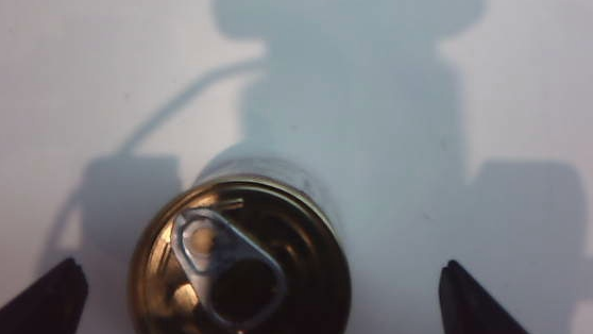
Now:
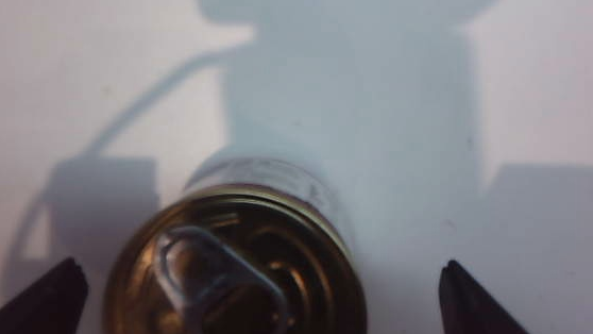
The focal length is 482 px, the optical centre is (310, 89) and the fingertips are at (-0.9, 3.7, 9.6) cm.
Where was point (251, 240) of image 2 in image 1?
[254, 222]
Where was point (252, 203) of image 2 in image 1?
[255, 190]
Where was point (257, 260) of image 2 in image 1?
[258, 238]
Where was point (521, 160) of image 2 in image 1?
[500, 158]
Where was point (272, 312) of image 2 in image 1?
[271, 283]
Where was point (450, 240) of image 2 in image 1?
[431, 232]
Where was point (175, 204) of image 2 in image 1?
[190, 190]
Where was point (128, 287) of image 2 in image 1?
[149, 262]
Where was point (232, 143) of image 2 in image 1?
[241, 143]
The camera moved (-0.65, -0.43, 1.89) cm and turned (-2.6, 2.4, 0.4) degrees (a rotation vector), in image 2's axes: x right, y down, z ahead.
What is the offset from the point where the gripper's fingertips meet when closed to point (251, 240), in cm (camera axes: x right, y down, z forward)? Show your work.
Same point in image 1: (254, 222)
Lens distortion: small
Without the rotation = (254, 222) rotated by (2.6, -2.4, -0.4) degrees = (235, 200)
Shift in y = 200 - 240 = -40 px
Pixels from centre = 200 - 89 = 111 px
Depth = (focal length * move down - pixels from centre * move ahead) / shift = (482 * (-0.43) - 111 * 1.89) / (-40) = (-207.26 - 209.79) / (-40) = -417.05 / (-40) = 10.4 cm
Right of the camera = (x - centre x) * depth / focal length = (251 - 310) * 10.4 / 482 = -1.3 cm
Down from the camera = (y - centre y) * depth / focal length = (240 - 89) * 10.4 / 482 = 3.3 cm
From the fingertips = (right, down, depth) - fingertips = (-1.3, 3.3, 10.4) - (-0.9, 3.7, 9.6) = (-0.4, -0.4, 0.8) cm
Between the fingers? maybe
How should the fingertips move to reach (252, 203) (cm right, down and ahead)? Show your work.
Same point in image 1: (255, 190)
Lens distortion: small
Without the rotation = (255, 190) rotated by (2.6, -2.4, -0.4) degrees = (236, 168)
Shift in y = 168 - 203 = -35 px
Pixels from centre = 168 - 89 = 79 px
Depth = (focal length * move down - pixels from centre * move ahead) / shift = (482 * (-0.43) - 79 * 1.89) / (-35) = (-207.26 - 149.31) / (-35) = -356.57 / (-35) = 10.2 cm
Right of the camera = (x - centre x) * depth / focal length = (252 - 310) * 10.2 / 482 = -1.2 cm
Down from the camera = (y - centre y) * depth / focal length = (203 - 89) * 10.2 / 482 = 2.4 cm
From the fingertips = (right, down, depth) - fingertips = (-1.2, 2.4, 10.2) - (-0.9, 3.7, 9.6) = (-0.3, -1.3, 0.6) cm
Between the fingers? maybe
